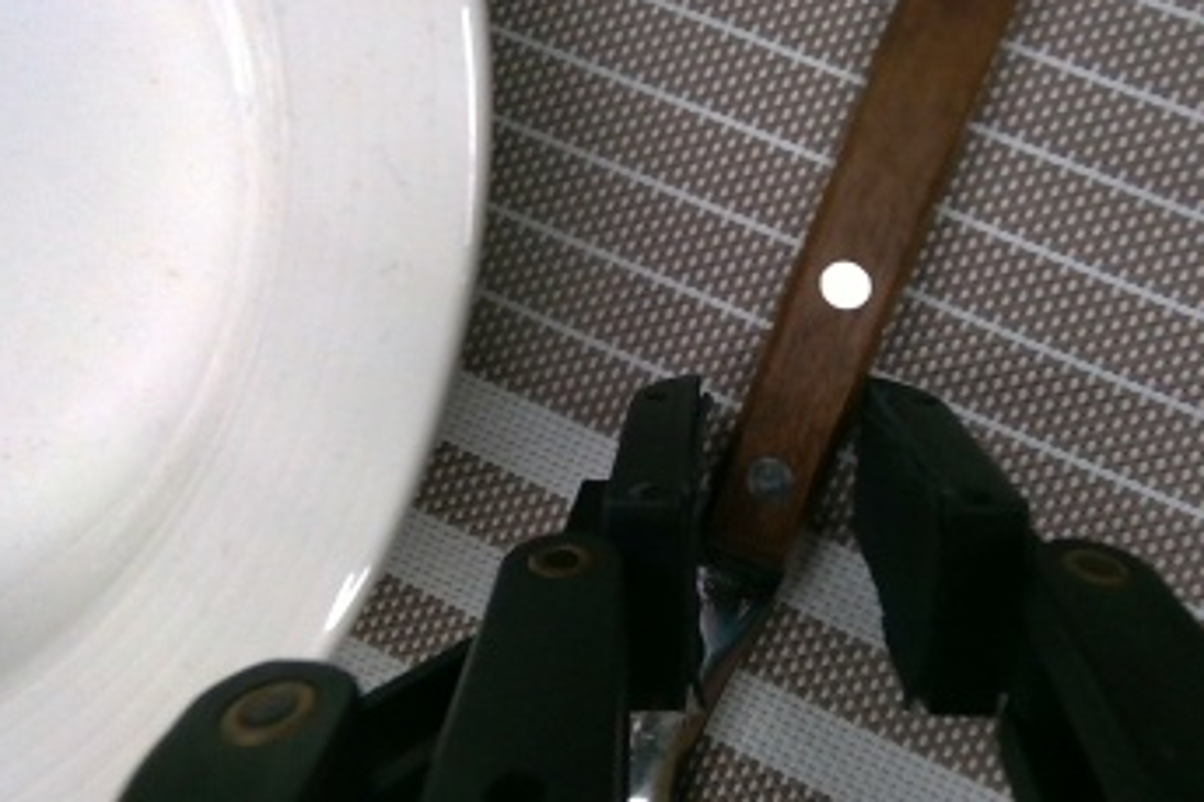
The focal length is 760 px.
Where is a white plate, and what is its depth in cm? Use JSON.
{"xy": [229, 110], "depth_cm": 11.6}
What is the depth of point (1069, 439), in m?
0.11
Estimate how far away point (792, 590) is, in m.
0.12
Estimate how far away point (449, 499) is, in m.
0.12
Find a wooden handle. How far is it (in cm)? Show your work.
Position in the image: (957, 5)
Endpoints: (809, 234), (906, 273)
Span in the image = √((906 − 809)² + (273 − 234)²) = 105 px
True span ≈ 1.2 cm
Depth = focal length × true span / span in the image = 760 × 1.2 / 105 = 8.7 cm
